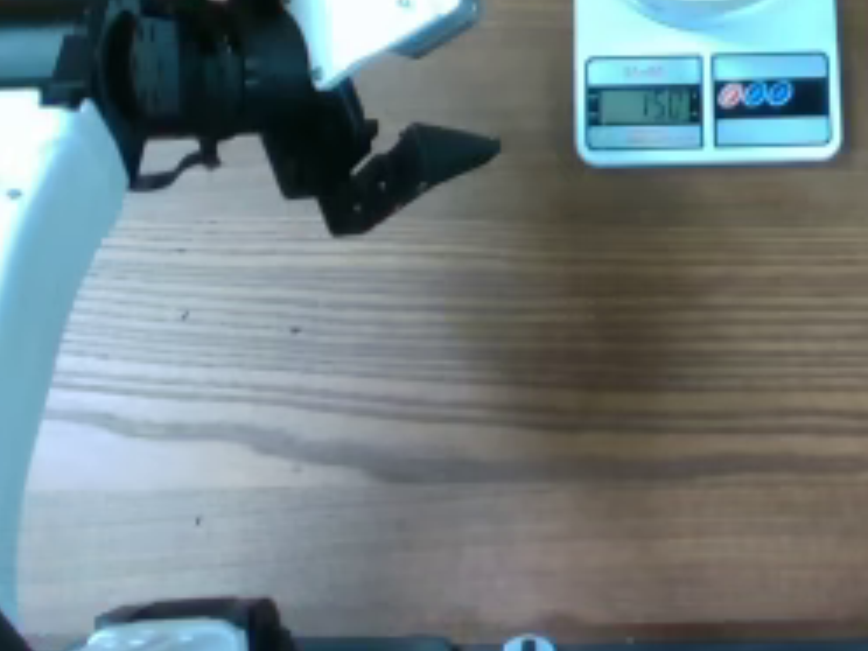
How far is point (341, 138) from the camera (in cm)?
67.8
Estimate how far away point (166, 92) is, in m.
0.591
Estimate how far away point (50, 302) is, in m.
0.507
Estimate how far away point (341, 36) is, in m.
0.699
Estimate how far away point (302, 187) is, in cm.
70.0
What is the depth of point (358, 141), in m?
0.678
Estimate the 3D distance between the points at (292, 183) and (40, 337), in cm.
21.3
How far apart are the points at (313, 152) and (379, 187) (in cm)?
3.2
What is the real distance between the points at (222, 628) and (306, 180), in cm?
19.1
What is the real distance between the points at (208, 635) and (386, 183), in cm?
20.0
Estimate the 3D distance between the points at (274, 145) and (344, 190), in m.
0.037
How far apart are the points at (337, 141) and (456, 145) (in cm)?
5.9
